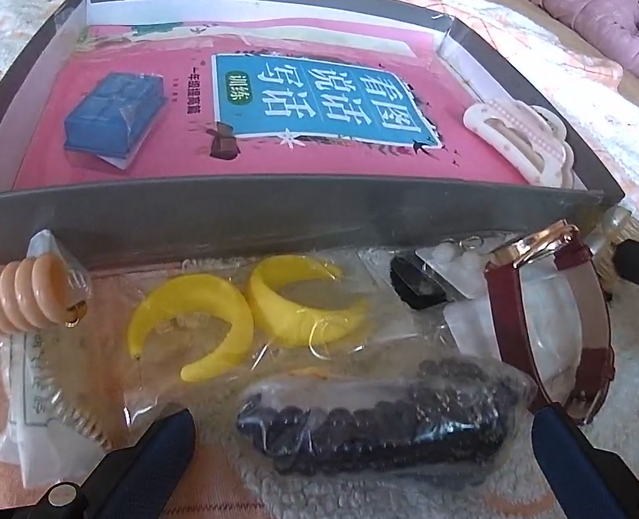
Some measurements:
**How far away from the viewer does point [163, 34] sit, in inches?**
9.5

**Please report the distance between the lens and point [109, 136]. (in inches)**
5.6

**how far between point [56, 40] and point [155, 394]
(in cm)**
21.1

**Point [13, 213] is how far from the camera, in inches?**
3.9

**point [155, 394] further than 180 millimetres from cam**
Nope.

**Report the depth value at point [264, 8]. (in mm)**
273

